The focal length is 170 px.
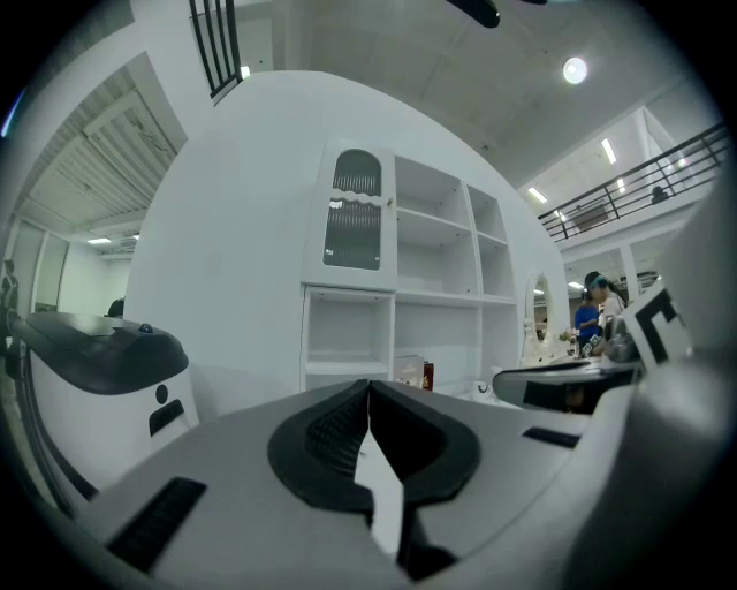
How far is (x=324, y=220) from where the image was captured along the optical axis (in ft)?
1.757

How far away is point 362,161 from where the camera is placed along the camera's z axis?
61.2 cm

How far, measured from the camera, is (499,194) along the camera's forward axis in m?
1.260

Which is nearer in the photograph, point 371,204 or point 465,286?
point 371,204

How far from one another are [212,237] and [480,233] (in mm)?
1325

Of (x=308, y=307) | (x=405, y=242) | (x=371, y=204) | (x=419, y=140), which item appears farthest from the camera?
(x=419, y=140)

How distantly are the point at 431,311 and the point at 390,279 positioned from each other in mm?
438

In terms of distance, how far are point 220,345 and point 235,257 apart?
41.0cm

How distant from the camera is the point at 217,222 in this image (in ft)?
2.264

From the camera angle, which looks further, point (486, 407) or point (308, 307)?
point (308, 307)

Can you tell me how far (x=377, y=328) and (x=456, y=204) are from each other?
2.515ft

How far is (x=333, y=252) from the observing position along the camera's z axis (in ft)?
1.730

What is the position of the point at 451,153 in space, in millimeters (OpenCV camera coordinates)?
(727, -1212, 1172)

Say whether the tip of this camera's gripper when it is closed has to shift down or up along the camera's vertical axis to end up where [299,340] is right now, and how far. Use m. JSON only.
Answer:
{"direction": "down", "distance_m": 0.083}

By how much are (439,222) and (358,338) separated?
24.32 inches

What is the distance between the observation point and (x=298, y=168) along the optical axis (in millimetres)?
827

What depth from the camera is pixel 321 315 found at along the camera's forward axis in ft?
2.412

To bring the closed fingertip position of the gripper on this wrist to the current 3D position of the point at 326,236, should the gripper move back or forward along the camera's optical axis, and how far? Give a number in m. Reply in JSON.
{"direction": "forward", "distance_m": 0.420}

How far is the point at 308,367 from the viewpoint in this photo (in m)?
0.493

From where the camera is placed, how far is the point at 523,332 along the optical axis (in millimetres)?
1087

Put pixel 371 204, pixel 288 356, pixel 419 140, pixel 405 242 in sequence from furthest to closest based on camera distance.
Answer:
pixel 419 140 > pixel 405 242 > pixel 288 356 > pixel 371 204

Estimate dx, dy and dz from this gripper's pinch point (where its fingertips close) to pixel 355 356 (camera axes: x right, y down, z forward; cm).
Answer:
(-6.3, 22.3, 63.1)

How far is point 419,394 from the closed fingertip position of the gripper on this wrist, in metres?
0.032

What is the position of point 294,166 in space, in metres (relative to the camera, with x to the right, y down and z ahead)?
(-0.420, -0.733, 0.823)

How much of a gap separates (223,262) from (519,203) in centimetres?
250.6

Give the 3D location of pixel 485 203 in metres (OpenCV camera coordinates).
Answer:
(0.722, -0.558, 0.877)

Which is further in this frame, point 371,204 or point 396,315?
point 396,315
